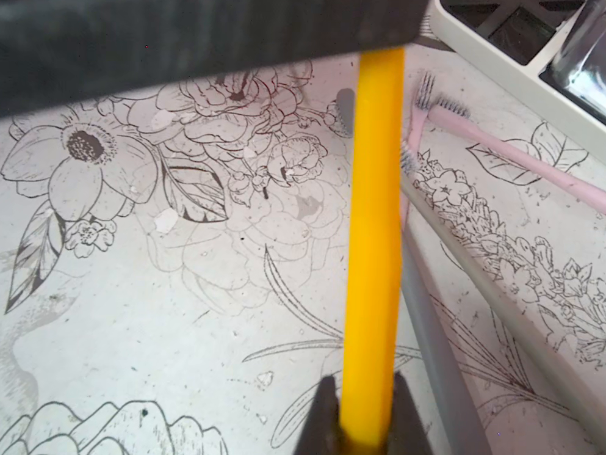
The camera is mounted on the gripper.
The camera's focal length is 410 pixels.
Checking: how far is the surface at (465, 35) from my camera right now? Give it in inches. Answer in a sentence.
The range from the camera to the surface at (465, 35) is 8.4 inches.
From where this photo was taken, how far away is the surface at (401, 389)? Give it in inches. Answer in a sentence.
The camera sees the surface at (401, 389) at a depth of 3.6 inches.
How far does the camera sit from the surface at (362, 435)? Give it in inches. Answer in a sentence.
The surface at (362, 435) lies at roughly 3.5 inches from the camera.
What's the difference between how far the surface at (79, 225) is and how far the surface at (368, 273) is from the camera? Give it in inches. Answer in a sentence.
The depth of the surface at (79, 225) minus the depth of the surface at (368, 273) comes out to 5.6 inches.
How far is the surface at (66, 220) from me, looking through this camera? Give it in inches. Answer in a sentence.
The surface at (66, 220) has a depth from the camera of 9.1 inches.
I want to know how far the surface at (335, 143) is from the camera. Give it in inches. Answer in a sentence.
The z-distance from the camera to the surface at (335, 143) is 8.7 inches.
